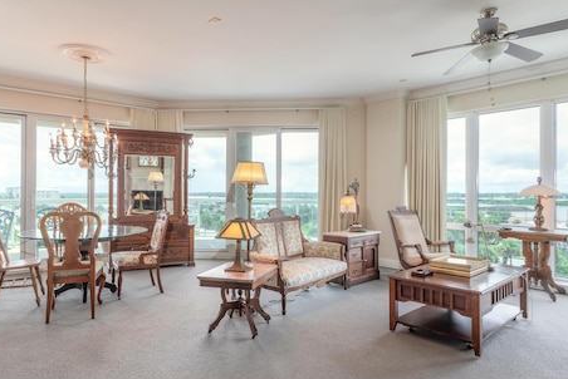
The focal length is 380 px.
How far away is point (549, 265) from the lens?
500cm

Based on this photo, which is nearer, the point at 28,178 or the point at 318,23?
the point at 318,23

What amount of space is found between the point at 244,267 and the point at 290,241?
1.26m

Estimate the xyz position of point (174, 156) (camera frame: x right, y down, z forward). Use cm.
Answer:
(-177, -54, 594)

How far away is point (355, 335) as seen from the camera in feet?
10.9

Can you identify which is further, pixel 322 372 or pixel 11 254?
pixel 11 254

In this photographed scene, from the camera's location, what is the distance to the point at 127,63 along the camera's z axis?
4.30 m

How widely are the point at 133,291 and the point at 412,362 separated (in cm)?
308

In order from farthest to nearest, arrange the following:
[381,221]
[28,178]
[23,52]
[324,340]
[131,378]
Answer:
[381,221], [28,178], [23,52], [324,340], [131,378]

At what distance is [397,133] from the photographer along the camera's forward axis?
585cm

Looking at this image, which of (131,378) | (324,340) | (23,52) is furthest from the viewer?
(23,52)

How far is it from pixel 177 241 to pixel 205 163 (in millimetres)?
1464

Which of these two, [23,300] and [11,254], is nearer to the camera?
[23,300]

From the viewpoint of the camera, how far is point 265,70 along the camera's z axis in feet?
15.6

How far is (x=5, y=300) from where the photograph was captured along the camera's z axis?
152 inches

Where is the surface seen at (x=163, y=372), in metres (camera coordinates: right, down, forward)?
(-0.82, 1.23, 2.55)

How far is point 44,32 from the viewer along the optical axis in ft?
10.9

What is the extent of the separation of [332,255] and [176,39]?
2.95 m

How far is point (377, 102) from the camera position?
6060 millimetres

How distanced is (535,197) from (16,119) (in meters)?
6.90

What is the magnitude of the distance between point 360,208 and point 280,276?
2.85m

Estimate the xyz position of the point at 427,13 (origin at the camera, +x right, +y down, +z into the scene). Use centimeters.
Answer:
(119, -148, 325)

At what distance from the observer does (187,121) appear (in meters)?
6.38
